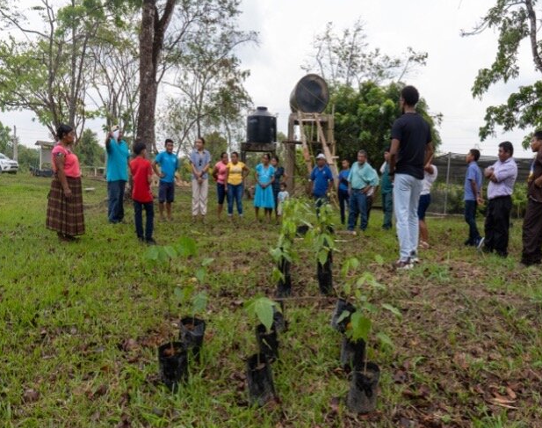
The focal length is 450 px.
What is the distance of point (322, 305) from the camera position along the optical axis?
409 cm

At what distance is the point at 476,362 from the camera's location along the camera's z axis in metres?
3.01

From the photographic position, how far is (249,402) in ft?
8.66

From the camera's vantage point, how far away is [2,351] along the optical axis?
3228 millimetres

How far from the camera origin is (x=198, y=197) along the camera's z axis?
9256 mm

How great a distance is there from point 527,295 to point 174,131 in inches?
1035

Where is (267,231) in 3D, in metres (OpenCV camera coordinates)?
(-0.06, 0.32, 8.25)

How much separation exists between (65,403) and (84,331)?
914 millimetres

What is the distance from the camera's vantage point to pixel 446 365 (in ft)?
9.96

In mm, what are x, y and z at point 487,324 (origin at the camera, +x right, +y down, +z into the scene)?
(1681, 857, 3451)

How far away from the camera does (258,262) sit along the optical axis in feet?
18.4

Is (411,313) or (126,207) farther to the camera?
(126,207)

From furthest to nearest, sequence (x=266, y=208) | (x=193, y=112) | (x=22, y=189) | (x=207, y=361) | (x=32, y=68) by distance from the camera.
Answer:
(x=193, y=112) > (x=32, y=68) > (x=22, y=189) > (x=266, y=208) > (x=207, y=361)

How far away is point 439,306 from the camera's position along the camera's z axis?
3753mm

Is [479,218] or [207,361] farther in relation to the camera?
[479,218]

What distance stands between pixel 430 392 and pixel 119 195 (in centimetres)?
671

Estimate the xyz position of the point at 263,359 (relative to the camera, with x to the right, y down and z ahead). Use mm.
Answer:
(-47, 882, 2730)

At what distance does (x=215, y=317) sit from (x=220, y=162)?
6.19 metres

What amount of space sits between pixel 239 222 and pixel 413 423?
7.05 meters

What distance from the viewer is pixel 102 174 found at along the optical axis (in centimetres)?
3703

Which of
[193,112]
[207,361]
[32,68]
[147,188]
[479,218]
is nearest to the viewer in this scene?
[207,361]

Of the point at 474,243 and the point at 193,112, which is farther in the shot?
the point at 193,112

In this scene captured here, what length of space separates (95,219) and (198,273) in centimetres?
685
